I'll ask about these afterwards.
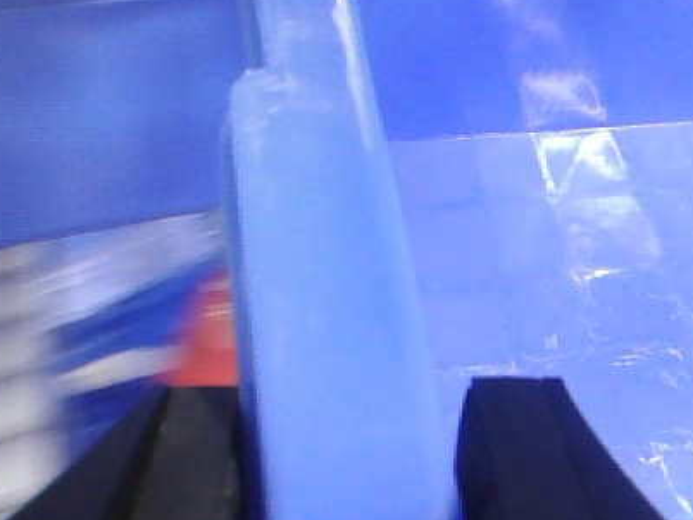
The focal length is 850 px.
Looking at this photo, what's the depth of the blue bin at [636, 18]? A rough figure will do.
286 mm
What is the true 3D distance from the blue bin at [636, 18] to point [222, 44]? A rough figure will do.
159 mm
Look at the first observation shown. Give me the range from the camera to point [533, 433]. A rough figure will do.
95 mm
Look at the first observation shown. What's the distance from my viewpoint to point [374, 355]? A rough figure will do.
97 mm
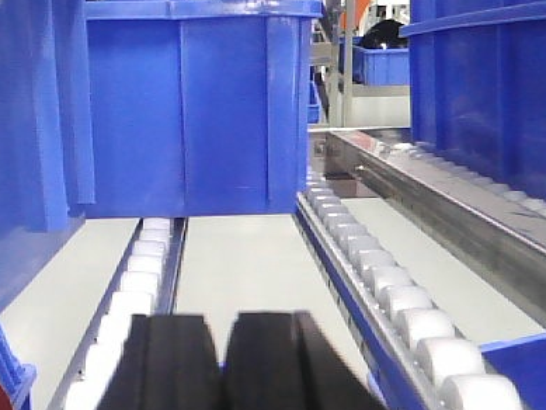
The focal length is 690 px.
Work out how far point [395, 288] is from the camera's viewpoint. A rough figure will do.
426 mm
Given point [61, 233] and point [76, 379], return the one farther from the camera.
point [61, 233]
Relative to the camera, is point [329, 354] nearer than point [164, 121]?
yes
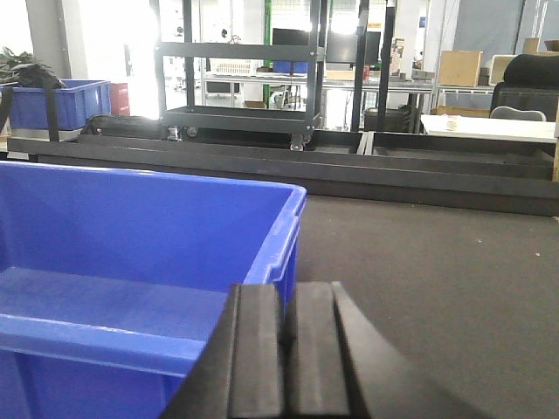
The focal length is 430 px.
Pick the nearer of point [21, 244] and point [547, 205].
point [21, 244]
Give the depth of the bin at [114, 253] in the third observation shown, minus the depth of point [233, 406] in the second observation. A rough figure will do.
552 mm
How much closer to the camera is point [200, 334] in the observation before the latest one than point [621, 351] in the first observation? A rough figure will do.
197 mm
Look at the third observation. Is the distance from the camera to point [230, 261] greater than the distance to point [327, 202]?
no
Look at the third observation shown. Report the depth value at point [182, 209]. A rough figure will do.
602 mm
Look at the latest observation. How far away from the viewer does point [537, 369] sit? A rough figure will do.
498 mm
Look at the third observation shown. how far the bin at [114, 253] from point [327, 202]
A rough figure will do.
557 mm
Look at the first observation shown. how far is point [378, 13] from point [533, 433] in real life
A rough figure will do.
204 mm
